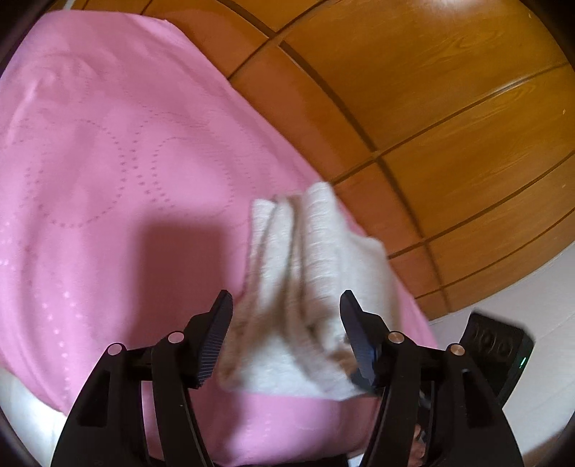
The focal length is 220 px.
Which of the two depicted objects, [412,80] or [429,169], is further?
[429,169]

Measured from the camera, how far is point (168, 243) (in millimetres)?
163

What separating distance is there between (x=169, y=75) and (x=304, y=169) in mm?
341

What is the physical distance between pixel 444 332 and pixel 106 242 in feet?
5.07

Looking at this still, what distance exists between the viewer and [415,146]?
458 millimetres

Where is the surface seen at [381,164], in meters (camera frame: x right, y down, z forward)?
(0.242, -0.199, 0.517)

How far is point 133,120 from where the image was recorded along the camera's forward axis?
16.5 cm

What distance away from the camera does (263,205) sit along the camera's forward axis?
0.26 metres

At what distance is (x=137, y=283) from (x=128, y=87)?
236 mm

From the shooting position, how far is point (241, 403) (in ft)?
0.48

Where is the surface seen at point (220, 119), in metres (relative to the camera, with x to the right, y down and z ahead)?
(-0.106, -0.192, 0.300)

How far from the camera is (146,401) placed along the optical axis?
0.09 metres

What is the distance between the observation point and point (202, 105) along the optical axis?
0.911 feet

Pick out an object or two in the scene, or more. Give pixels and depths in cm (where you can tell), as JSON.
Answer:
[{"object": "folded garment", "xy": [316, 259]}, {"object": "wooden panelled wall", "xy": [449, 119], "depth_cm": 37.4}]

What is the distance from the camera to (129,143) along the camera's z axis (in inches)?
6.18

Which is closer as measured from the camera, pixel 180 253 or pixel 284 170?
pixel 180 253

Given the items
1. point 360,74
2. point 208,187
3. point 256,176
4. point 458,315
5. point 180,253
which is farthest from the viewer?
point 458,315

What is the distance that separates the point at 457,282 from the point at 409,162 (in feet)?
2.32
